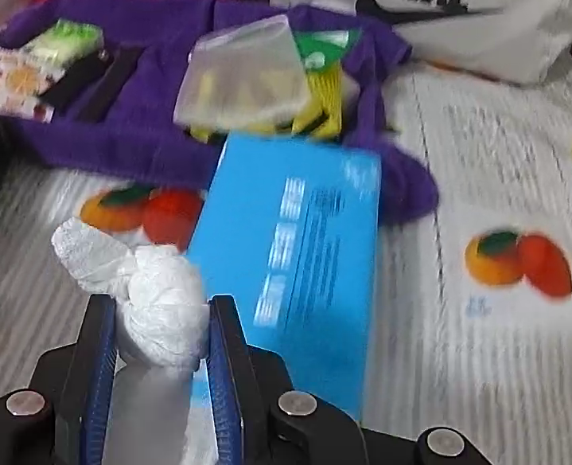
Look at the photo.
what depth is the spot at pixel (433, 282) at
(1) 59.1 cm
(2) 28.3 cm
2
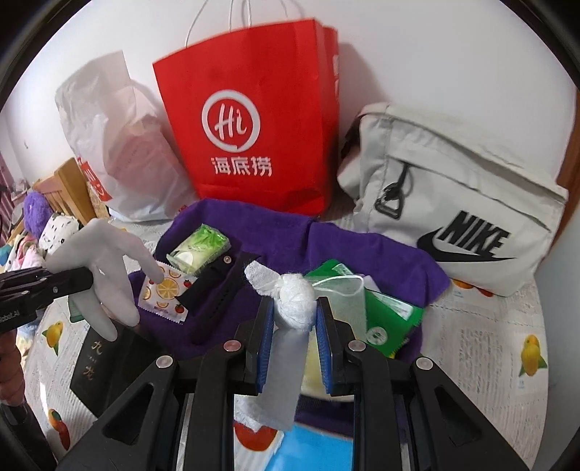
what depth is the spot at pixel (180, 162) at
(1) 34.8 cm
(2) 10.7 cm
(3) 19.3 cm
1
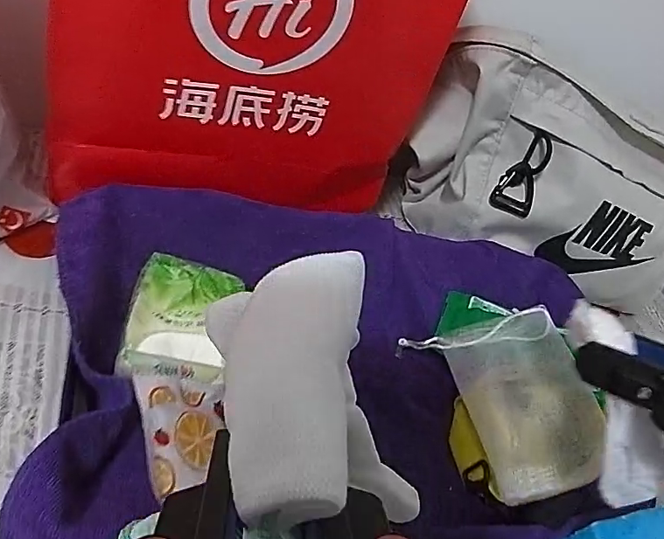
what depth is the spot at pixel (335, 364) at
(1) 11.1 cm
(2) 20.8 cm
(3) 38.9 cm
1
